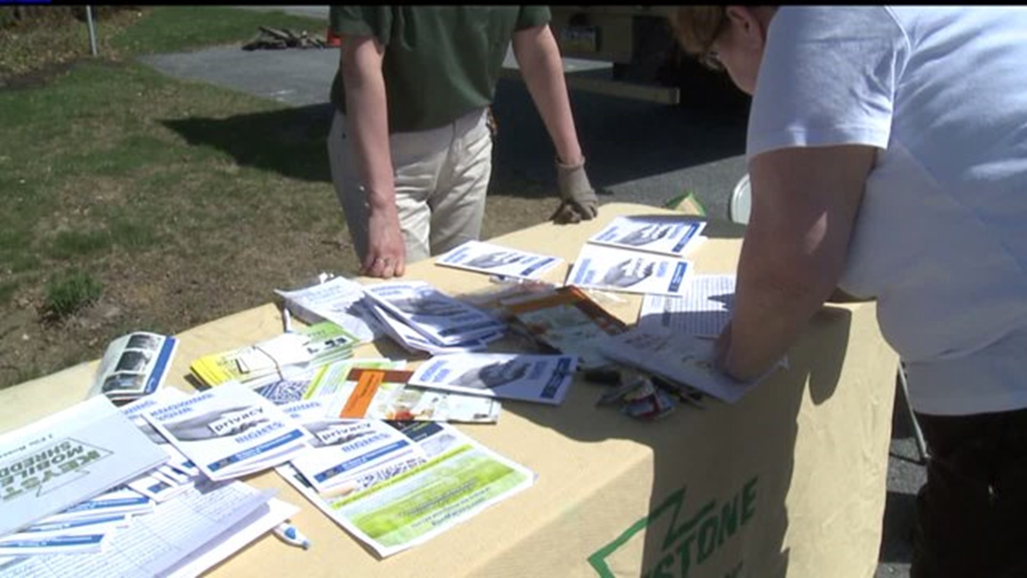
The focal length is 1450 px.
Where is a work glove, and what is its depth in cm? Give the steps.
Location: (574, 195)
Edges: (570, 165), (577, 221)
Apparent size = √((577 - 570)² + (221 - 165)²) = 56 px
Physical size ≈ 11.7 cm
Distance = focal length × physical size / apparent size = 1450 × 11.7 / 56 = 302.9 cm
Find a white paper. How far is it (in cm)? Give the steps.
Location: (423, 492)
Edges: (329, 516), (524, 467)
Apparent size = √((524 - 329)² + (516 - 467)²) = 201 px
Physical size ≈ 27.5 cm
Distance = focal length × physical size / apparent size = 1450 × 27.5 / 201 = 198.4 cm
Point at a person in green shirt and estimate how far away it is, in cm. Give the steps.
Location: (436, 123)
Edges: (362, 274), (494, 6)
Apparent size = √((494 - 362)² + (274 - 6)²) = 299 px
Physical size ≈ 59.2 cm
Distance = focal length × physical size / apparent size = 1450 × 59.2 / 299 = 287.1 cm
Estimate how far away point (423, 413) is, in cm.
216.4
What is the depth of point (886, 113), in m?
1.901
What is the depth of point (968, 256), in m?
1.963
